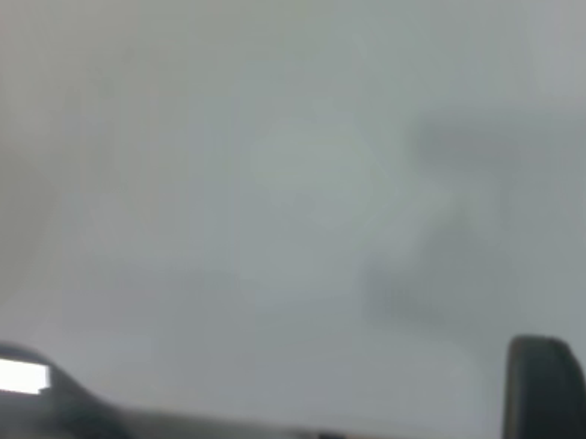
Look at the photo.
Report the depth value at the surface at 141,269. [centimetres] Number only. 47.3
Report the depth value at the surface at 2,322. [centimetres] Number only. 48.0
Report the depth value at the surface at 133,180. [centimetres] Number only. 47.0
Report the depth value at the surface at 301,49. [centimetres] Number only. 45.9
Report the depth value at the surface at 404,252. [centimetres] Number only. 46.5
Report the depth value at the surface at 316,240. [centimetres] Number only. 46.7
